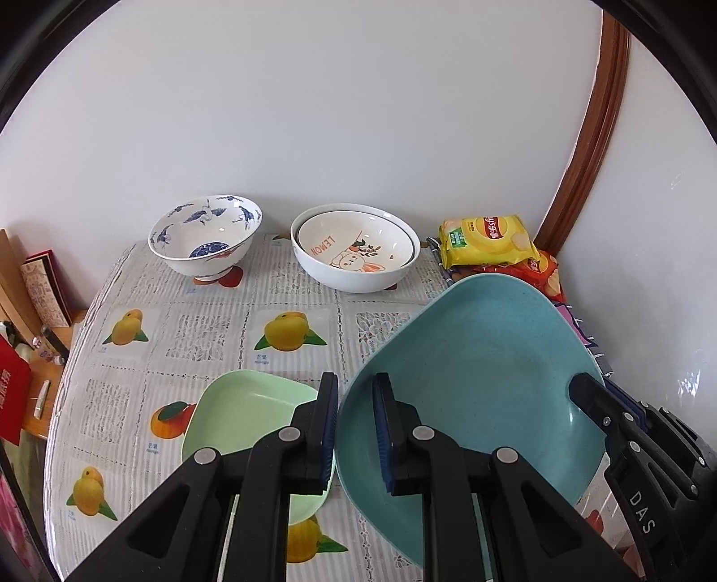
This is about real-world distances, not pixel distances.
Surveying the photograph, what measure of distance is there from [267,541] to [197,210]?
0.492m

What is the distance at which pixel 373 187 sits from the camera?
471 mm

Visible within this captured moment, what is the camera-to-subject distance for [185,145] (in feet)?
1.111

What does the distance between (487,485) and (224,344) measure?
324 millimetres

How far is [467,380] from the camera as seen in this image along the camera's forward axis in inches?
5.34

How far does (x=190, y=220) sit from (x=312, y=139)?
249 millimetres

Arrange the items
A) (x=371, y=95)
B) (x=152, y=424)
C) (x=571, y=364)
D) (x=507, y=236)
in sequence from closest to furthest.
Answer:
(x=571, y=364)
(x=152, y=424)
(x=371, y=95)
(x=507, y=236)

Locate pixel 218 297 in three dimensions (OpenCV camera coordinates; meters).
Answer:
(-0.196, -0.020, 0.365)

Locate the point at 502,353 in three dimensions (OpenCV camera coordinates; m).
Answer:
(0.084, 0.023, 0.139)

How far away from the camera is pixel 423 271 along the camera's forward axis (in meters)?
0.478

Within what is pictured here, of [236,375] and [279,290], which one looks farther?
[279,290]

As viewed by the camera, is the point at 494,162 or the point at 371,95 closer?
the point at 371,95

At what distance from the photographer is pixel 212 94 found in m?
0.289

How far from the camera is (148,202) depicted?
38.6 cm

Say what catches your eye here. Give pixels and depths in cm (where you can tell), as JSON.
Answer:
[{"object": "blue-patterned bowl", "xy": [206, 233], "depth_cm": 41.8}, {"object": "wooden stand", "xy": [18, 291]}, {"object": "large teal plate", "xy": [484, 363], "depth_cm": 13.8}, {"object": "table", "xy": [215, 323], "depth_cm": 33.6}, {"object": "light green plate", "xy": [242, 416], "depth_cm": 25.2}]

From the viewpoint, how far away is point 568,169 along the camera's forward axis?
450 millimetres

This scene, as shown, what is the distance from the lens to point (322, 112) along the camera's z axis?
14.05 inches
